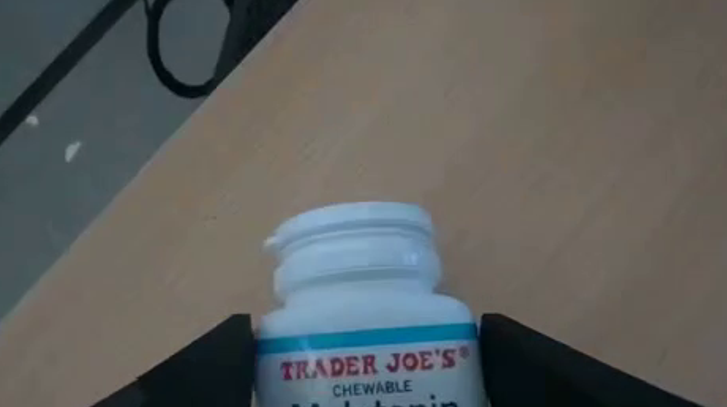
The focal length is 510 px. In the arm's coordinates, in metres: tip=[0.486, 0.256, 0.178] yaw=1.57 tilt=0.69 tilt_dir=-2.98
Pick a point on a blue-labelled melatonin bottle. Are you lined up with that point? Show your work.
Blue-labelled melatonin bottle: at (375, 388)
Where the gripper would land if lowered vertically: (369, 339)
Gap right in the picture ≈ 0.002 m
Gap up in the picture ≈ -0.012 m
Picture right, in the arm's axes = (cos(yaw), sin(yaw)) = (cos(1.57), sin(1.57)) = (0.001, 1.000)
Picture up, in the arm's axes = (-sin(yaw), cos(yaw)) = (-1.000, 0.001)
Move = gap right · picture right + gap up · picture up = 0.002 · (0.001, 1.000) + (-0.012) · (-1.000, 0.001) = (0.012, 0.002) m
Goal = tip + move = (0.486, 0.256) + (0.012, 0.002) = (0.498, 0.258) m
Length of the move = √(0.012² + 0.002²) = 0.012 m
Lined up (within 0.02 m)? 0.012 < 0.02, so yes
